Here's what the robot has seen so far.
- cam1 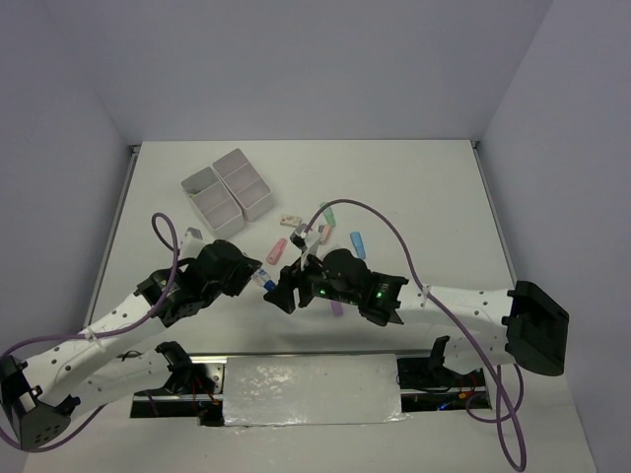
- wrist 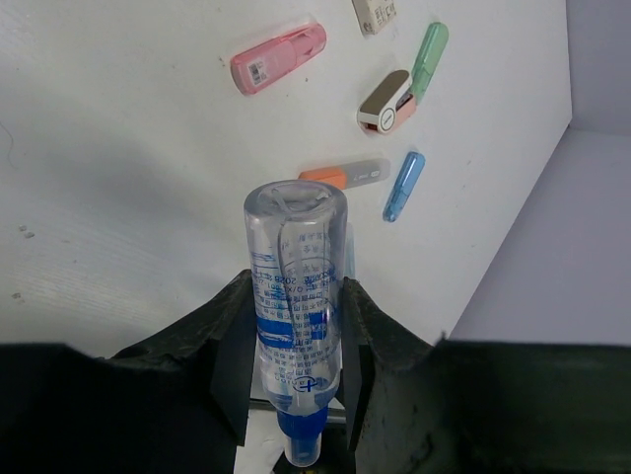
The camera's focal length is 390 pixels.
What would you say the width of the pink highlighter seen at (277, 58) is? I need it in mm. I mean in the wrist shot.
Best guess: 26 mm.

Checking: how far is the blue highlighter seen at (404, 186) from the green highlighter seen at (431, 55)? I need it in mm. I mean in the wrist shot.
Close to 138 mm.

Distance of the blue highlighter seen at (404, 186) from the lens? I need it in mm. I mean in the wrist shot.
Roughly 443 mm.

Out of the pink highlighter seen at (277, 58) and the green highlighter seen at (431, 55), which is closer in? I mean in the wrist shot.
The pink highlighter is in front.

